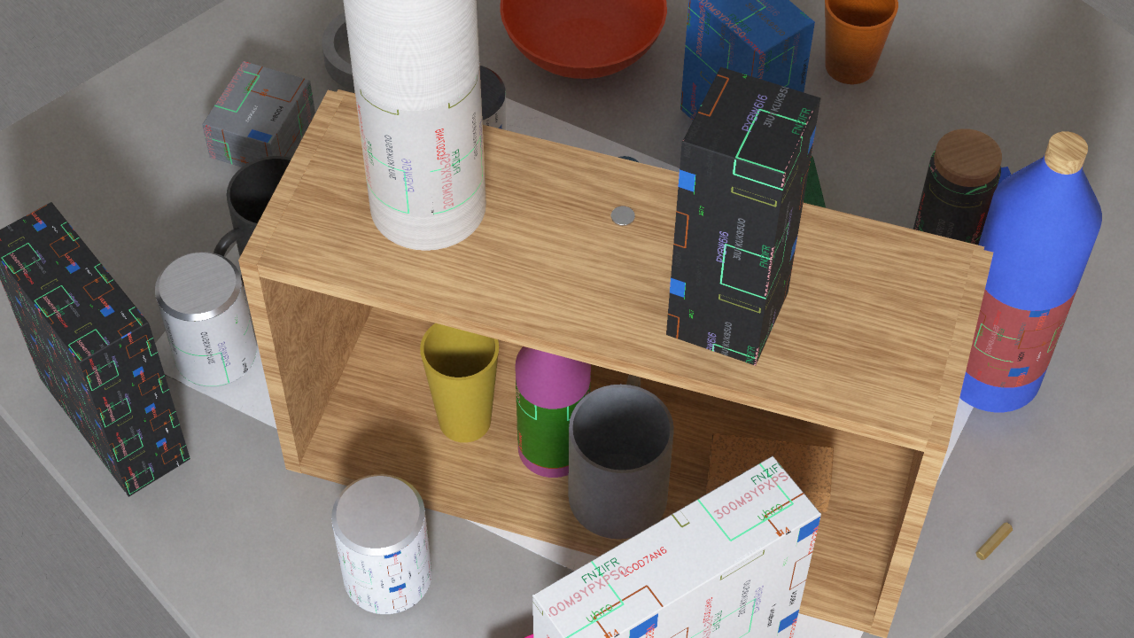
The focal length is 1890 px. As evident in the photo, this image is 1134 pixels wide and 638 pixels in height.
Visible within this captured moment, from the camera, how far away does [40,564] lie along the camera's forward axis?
2.421 metres

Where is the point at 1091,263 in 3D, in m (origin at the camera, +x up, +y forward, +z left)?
(0.052, 1.779, -0.495)

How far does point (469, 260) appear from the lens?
4.592ft

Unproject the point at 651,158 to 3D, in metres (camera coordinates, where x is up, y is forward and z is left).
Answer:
(0.158, 1.850, -0.083)

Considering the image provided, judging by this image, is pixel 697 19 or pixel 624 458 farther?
pixel 697 19

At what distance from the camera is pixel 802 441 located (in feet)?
5.395

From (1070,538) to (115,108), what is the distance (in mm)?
1335

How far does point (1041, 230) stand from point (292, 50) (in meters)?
0.821

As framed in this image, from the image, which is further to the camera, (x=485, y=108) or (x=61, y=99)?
(x=61, y=99)

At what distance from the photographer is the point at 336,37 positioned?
191.8 cm

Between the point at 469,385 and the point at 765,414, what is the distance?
0.277m

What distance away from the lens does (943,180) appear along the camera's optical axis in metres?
1.683

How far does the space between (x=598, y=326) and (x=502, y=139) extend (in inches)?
7.57

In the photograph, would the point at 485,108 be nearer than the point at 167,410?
No

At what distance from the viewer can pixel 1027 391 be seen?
166.1 centimetres

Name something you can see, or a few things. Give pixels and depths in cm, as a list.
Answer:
- bottle (1030, 274): 151.6 cm

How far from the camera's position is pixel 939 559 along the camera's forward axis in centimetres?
159.6

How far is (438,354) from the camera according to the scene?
1.602 m
